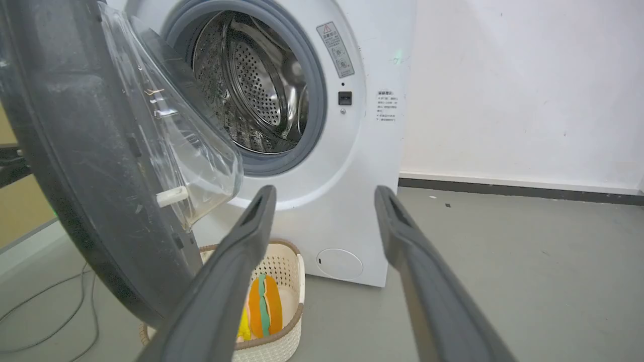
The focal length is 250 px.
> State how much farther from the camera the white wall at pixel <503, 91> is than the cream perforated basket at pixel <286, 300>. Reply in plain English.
by 17.4 cm
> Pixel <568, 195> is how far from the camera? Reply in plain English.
86.3 cm or so.
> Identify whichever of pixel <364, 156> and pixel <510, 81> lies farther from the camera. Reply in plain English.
Pixel <510, 81>, it's more distant.
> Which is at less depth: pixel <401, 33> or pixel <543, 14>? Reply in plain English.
That would be pixel <401, 33>.
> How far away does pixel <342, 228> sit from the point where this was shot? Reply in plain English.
Estimated at 53.6 cm.
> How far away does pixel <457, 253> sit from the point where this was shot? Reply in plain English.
Looks like 71.9 cm.
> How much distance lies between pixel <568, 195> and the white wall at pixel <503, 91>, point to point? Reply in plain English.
Around 48.4 cm.
